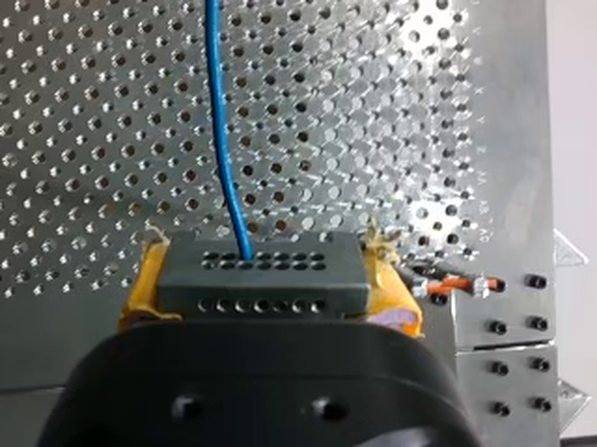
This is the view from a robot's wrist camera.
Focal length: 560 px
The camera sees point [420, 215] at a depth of 400 mm.
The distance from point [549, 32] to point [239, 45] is 218 mm.
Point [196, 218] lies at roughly 386 mm from the camera.
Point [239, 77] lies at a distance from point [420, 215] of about 158 mm.
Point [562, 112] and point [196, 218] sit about 271 mm from each other.
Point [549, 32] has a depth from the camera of 408 mm.
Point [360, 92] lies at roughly 390 mm from the camera.
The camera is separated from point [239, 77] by 382 mm.
